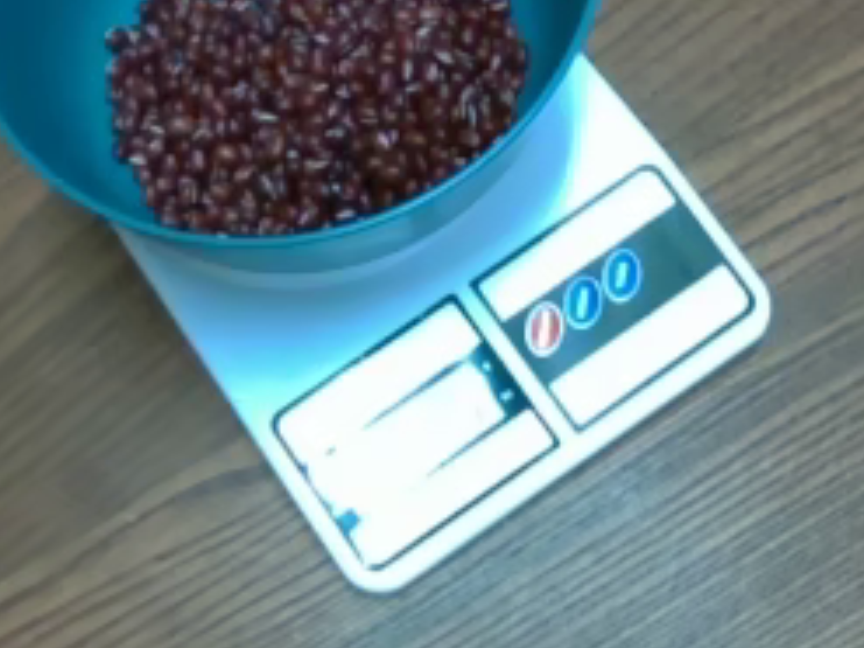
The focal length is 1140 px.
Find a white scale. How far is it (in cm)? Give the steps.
Location: (442, 369)
Endpoints: (246, 422), (659, 146)
Span in pixels = sqrt((659 - 246)**2 + (422 - 146)**2) = 497 px
Physical span ~ 15.2 cm
Depth = focal length * physical span / span in pixels = 1140 * 15.2 / 497 = 34.9 cm
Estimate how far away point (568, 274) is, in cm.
34.5
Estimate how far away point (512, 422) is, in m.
0.340
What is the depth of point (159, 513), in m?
0.360
